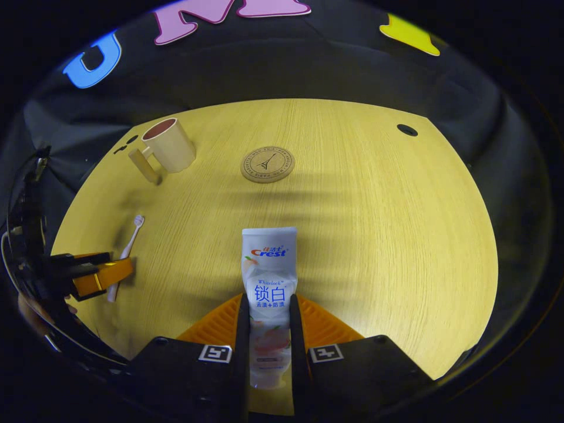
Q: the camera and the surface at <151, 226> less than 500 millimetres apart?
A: yep
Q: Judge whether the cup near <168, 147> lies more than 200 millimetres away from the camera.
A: yep
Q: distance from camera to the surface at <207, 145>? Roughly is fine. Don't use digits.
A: three hundred seventy-nine millimetres
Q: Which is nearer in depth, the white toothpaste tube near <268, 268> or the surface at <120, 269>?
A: the white toothpaste tube near <268, 268>
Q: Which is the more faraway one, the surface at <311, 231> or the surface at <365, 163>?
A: the surface at <365, 163>
